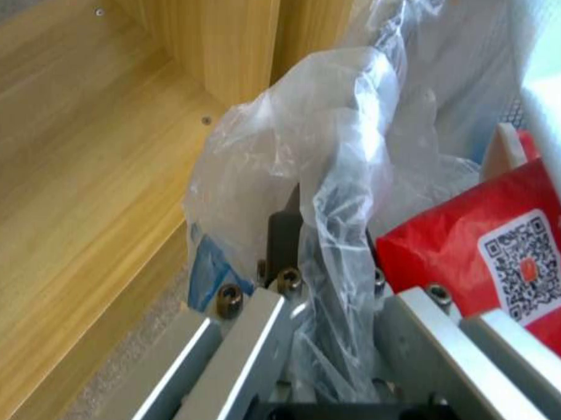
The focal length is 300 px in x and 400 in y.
Find the distance between pixel (130,139) and the camera. Use millimetres. No need to be exact.
419
Looking at this photo, what's the depth of pixel (178,18)? Use millimetres. No need to be exact.
418
I'm wondering how far pixel (167,225) is from pixel (130,139). Use millimetres. No need to be exact.
117
Does pixel (39,84) sit beyond the 180 mm mark from the camera?
Yes
Tell me how far it is between pixel (178,18) and pixel (157,47). Use millimetres. No need to be exact.
92
How far does pixel (157,47) lie from the point of view of this shot? Use millimetres. No need to be exact.
489
Now find how far pixel (196,35) is from pixel (39,84). Use millimetres. No need to be exact.
234
What's the range from the camera to pixel (172,152)? Use millimetres. No need to be exact.
422
